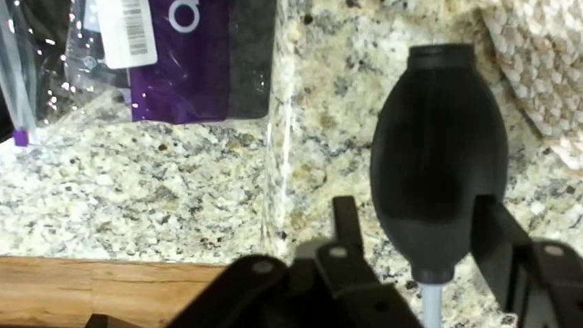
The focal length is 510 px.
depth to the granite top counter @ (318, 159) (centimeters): 24.6
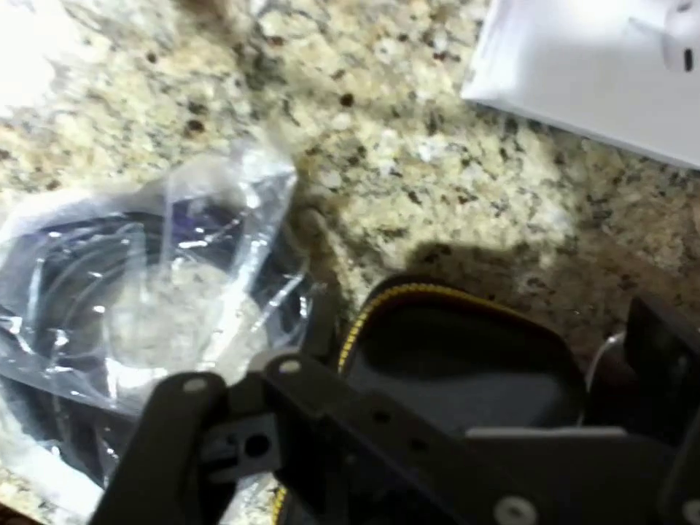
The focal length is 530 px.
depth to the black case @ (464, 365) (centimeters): 19.1
